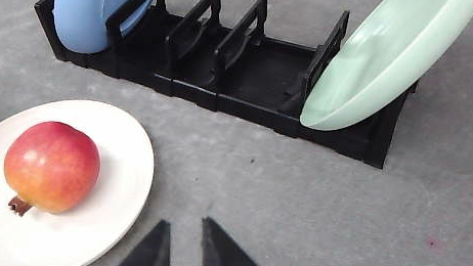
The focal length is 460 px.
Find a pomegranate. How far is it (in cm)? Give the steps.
Position in the image: (52, 168)
Edges: (3, 167), (100, 167)
Size in the image = 100 - 3 = 97 px
Real size ≈ 8.0 cm
Depth = focal length × real size / size in the image = 460 × 8.0 / 97 = 37.9 cm
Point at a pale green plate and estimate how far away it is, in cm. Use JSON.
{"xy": [400, 34], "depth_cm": 43.0}
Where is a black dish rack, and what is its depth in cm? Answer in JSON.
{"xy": [196, 64], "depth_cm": 52.4}
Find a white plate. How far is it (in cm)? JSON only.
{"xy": [110, 131], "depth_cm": 47.2}
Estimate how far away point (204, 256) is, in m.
0.110
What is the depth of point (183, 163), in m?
0.446
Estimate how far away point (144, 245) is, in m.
0.109
